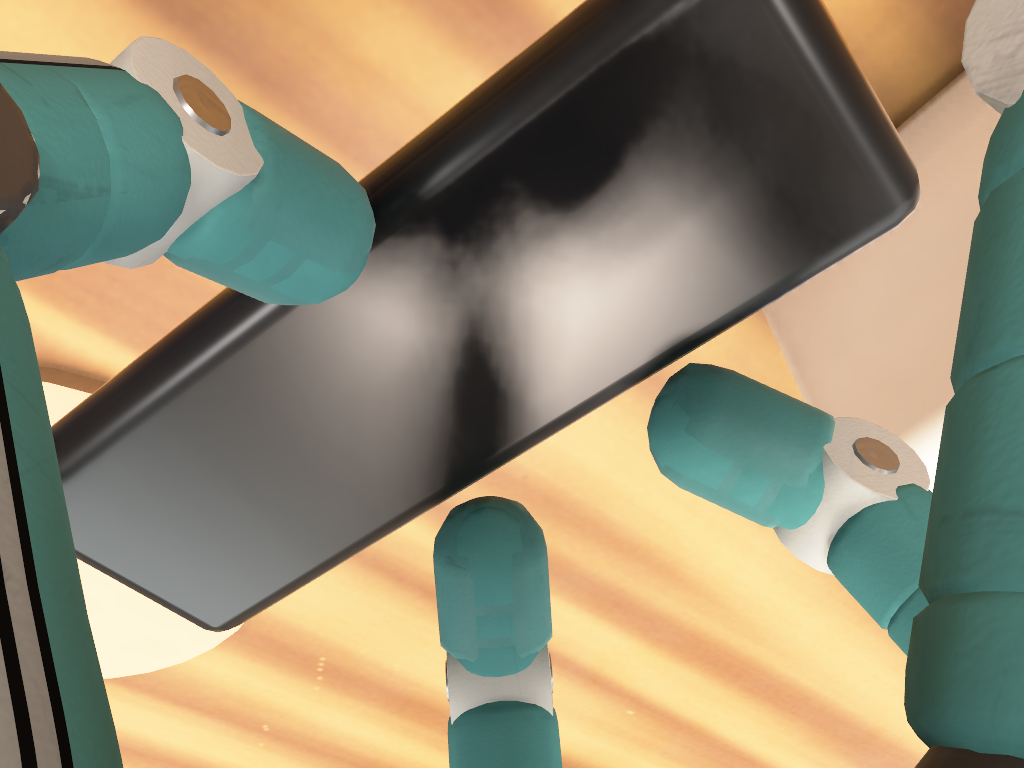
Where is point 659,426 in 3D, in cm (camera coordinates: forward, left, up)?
(13.6, -2.1, -0.6)

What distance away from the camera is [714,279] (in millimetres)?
129

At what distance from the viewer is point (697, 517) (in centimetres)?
32.1

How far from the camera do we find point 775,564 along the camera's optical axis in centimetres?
34.0

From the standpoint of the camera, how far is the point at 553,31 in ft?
0.367

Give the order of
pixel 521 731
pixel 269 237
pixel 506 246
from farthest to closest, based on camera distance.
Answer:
1. pixel 521 731
2. pixel 506 246
3. pixel 269 237

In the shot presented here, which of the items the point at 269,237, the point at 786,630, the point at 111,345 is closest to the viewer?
the point at 269,237

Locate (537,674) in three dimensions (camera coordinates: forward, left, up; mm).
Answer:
(152, -4, -45)

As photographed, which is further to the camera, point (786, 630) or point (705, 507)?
point (786, 630)

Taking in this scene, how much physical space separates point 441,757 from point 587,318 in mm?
323

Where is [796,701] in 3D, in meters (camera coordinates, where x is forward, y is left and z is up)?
(0.399, -0.117, -0.130)

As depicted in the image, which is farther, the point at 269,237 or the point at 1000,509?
the point at 269,237

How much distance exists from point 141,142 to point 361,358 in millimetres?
57

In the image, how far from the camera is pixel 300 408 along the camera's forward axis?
5.49 inches

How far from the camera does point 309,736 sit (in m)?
0.389

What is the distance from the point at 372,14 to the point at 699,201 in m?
0.116

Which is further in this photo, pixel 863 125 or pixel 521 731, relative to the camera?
pixel 521 731

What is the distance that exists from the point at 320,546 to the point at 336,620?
19.4cm

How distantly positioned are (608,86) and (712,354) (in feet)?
0.568

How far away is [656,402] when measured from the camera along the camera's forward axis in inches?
5.49

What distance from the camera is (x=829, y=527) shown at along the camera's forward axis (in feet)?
0.432

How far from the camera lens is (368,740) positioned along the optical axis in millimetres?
394

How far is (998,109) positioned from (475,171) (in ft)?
0.217
